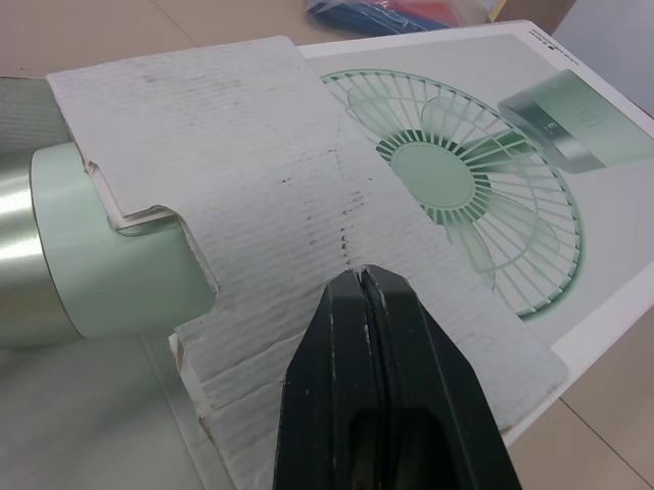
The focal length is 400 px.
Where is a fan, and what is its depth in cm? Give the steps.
Position in the image: (480, 178)
Endpoints: (390, 70), (570, 284)
Span in pixels = sqrt((570 - 390)**2 + (284 - 70)**2) = 280 px
Real span ~ 10.6 cm
Distance from the camera = focal length * real span / span in pixels = 400 * 10.6 / 280 = 15.1 cm
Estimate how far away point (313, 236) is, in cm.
11.0
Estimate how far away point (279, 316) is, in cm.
9.7
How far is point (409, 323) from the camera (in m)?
0.072
